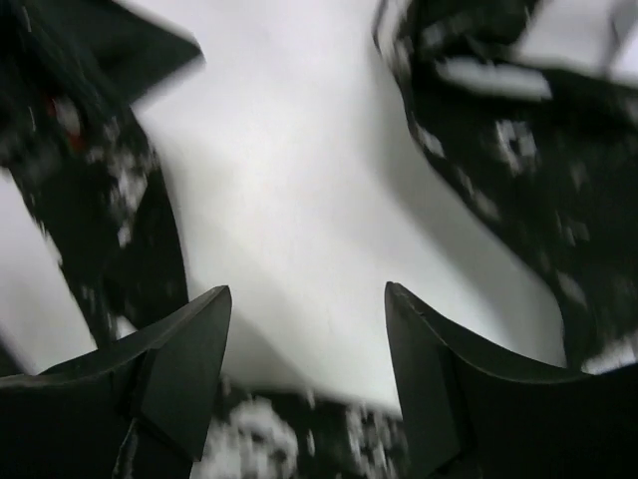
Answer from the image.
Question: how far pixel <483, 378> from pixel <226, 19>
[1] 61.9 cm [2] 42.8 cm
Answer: 2

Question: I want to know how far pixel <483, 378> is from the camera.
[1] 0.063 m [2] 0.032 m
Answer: 1

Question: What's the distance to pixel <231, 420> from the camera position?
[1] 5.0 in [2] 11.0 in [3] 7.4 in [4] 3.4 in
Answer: 2

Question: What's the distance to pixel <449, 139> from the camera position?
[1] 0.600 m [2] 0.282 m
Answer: 2

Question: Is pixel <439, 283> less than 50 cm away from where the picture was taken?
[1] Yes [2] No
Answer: 1

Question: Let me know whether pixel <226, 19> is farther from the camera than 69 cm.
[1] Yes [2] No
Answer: 2

